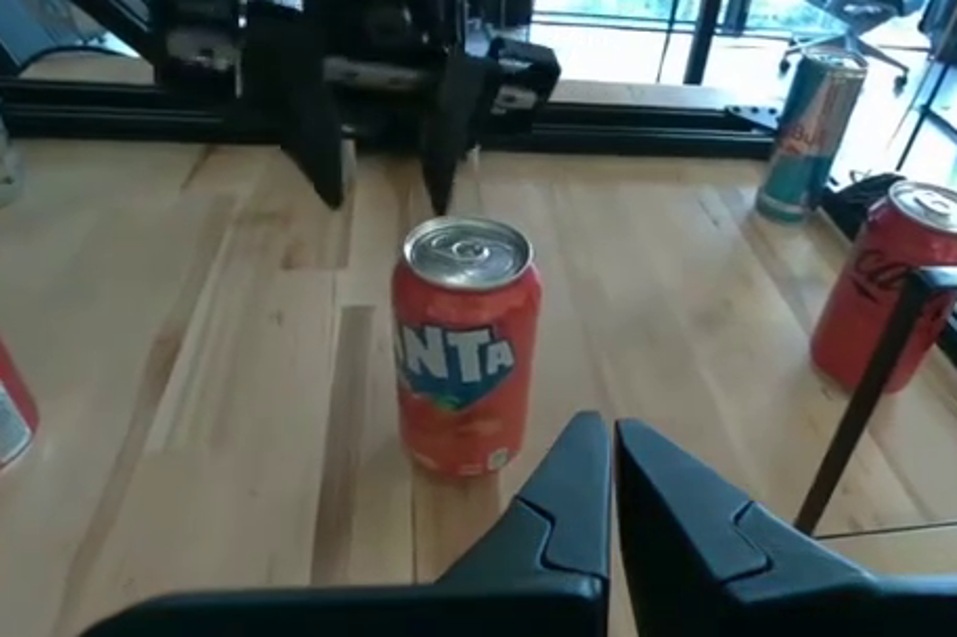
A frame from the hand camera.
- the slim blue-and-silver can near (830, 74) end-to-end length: 13.8 centimeters
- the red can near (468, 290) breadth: 5.8 centimeters
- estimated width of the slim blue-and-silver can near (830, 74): 4.9 centimeters
